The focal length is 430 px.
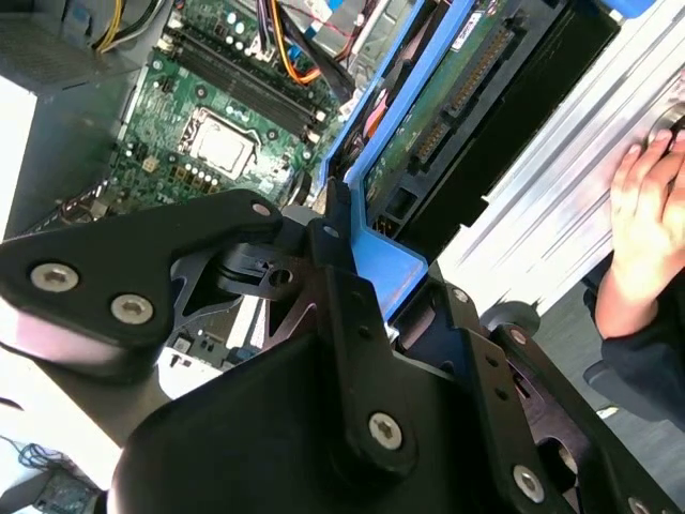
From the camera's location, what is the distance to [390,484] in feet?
0.208

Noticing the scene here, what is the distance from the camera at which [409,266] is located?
0.431ft

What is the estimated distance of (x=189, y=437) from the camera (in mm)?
58

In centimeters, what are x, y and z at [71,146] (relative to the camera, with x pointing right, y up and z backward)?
(-22.1, 8.8, -34.3)

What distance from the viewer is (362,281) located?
99mm

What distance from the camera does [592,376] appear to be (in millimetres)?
721

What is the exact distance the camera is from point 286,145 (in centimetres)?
41.4

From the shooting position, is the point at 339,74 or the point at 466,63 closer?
the point at 466,63

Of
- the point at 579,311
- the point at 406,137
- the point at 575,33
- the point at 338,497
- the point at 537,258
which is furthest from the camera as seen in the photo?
the point at 579,311

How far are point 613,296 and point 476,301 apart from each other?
0.634ft

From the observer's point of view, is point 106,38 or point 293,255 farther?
point 106,38

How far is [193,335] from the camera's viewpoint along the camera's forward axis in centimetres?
37.5

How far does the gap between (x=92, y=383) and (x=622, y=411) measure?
225.7 centimetres

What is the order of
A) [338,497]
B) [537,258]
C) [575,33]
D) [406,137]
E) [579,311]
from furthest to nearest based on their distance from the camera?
[579,311]
[537,258]
[406,137]
[575,33]
[338,497]

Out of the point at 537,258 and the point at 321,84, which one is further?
the point at 537,258

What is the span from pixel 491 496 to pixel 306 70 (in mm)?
351

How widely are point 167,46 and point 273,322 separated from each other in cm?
33.9

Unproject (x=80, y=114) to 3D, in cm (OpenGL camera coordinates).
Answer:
(-20.3, 10.9, -32.7)

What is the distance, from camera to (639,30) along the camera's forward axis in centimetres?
37.7

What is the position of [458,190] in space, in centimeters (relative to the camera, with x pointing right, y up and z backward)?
(3.6, 1.9, -12.9)

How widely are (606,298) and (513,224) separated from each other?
0.230 m

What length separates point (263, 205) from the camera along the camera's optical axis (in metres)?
0.114
